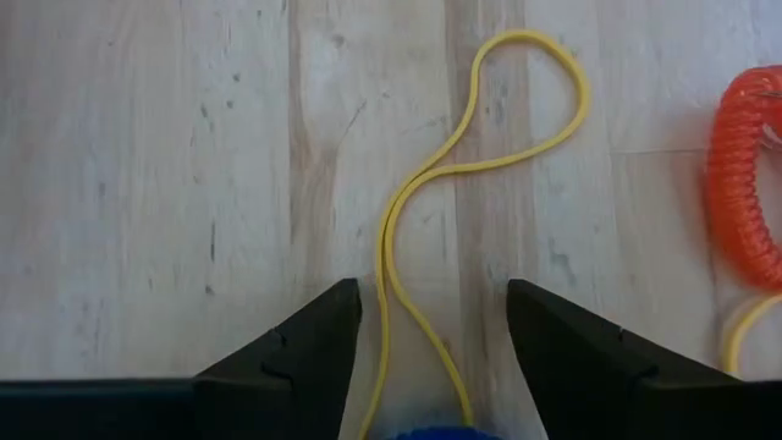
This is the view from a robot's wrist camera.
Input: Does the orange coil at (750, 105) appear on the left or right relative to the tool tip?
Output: right
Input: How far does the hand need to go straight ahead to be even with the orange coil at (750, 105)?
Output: about 0.7 inches
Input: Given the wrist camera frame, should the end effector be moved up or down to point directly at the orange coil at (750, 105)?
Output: up
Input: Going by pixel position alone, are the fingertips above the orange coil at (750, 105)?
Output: no
